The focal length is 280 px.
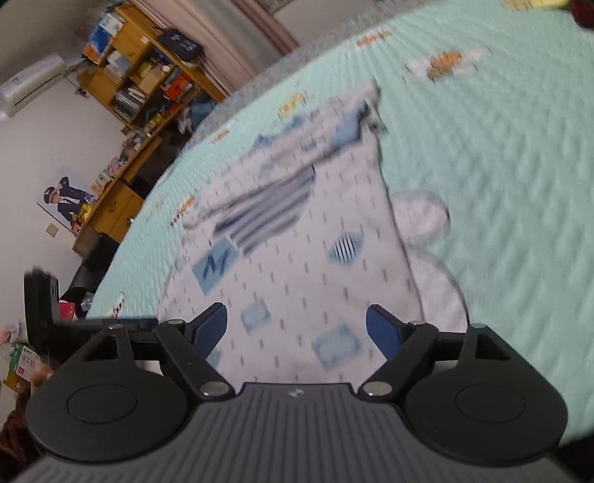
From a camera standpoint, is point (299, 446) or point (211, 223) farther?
point (211, 223)

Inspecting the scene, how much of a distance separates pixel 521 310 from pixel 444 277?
0.177 ft

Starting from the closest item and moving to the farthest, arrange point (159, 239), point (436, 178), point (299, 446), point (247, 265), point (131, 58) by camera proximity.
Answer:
1. point (299, 446)
2. point (436, 178)
3. point (247, 265)
4. point (159, 239)
5. point (131, 58)

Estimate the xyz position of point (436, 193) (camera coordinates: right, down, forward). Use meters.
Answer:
(0.103, -0.037, 0.186)

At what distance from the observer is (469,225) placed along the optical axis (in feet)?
0.508

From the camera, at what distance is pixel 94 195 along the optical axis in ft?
5.919

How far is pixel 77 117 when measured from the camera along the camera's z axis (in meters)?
1.814

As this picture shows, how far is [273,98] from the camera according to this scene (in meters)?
0.736

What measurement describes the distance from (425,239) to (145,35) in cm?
266.0

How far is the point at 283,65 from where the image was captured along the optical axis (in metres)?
1.174

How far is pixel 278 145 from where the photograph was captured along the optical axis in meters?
0.415

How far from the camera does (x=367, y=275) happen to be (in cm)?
18.6

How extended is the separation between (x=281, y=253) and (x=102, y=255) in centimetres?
163.3

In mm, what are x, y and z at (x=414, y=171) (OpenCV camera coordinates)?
(97, -60, 213)

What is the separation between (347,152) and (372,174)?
6.1 centimetres

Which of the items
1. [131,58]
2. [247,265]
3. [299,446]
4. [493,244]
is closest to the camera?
[299,446]

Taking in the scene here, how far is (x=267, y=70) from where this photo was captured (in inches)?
55.32

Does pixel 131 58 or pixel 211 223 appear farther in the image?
pixel 131 58

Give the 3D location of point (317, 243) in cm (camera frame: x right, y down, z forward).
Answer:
(1.6, 0.1, 23.5)

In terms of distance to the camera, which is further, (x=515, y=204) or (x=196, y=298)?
(x=196, y=298)

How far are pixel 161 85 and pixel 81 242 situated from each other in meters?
1.529

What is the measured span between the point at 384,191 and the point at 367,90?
0.224 m

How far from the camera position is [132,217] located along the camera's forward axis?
159.1cm
